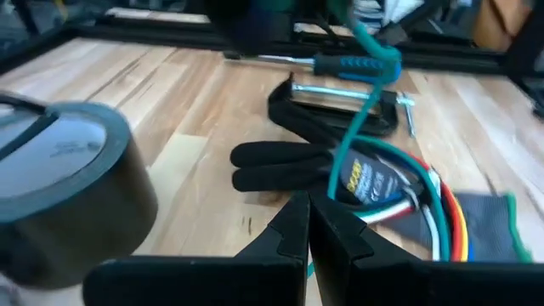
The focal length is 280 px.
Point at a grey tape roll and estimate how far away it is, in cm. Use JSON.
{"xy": [76, 220], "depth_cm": 14.8}
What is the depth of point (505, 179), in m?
0.26
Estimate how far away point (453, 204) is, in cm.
21.3
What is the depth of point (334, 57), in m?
0.39
